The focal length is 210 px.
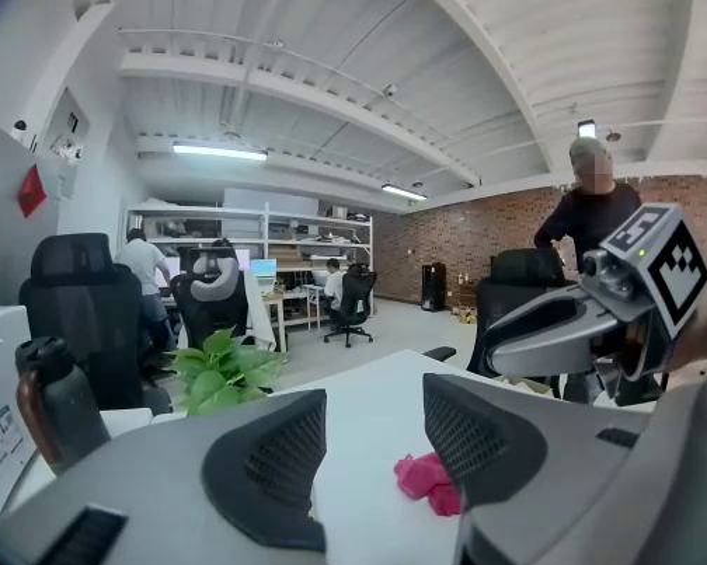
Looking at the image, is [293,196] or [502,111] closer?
[502,111]

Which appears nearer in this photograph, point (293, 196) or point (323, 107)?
point (323, 107)

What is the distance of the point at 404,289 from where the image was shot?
5.163 metres

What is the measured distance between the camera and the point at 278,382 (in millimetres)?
1799

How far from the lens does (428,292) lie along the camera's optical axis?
448.2 cm

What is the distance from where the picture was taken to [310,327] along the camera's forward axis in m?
3.213

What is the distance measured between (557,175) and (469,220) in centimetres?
194.4

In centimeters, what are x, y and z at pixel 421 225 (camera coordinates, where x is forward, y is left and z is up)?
(479.8, -162.7, 139.1)

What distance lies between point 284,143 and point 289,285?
2.223 meters

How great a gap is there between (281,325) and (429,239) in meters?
3.843

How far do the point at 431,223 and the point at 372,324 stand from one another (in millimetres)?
2795

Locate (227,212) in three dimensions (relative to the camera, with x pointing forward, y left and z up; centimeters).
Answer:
(252.8, 167.4, 91.3)

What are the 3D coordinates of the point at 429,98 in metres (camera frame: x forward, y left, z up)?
(1.734, -0.787, 1.989)

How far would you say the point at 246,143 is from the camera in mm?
2566

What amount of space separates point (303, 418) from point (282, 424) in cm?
1.6

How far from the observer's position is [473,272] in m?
3.937

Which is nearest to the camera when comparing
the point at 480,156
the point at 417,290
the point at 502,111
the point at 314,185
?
the point at 502,111

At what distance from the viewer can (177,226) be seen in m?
2.896

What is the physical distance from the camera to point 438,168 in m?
3.327

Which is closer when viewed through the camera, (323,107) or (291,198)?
(323,107)

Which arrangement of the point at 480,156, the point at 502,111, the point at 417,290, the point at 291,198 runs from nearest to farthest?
the point at 502,111 < the point at 480,156 < the point at 291,198 < the point at 417,290

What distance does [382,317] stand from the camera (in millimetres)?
4024

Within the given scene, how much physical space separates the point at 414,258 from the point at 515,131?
3.396 m
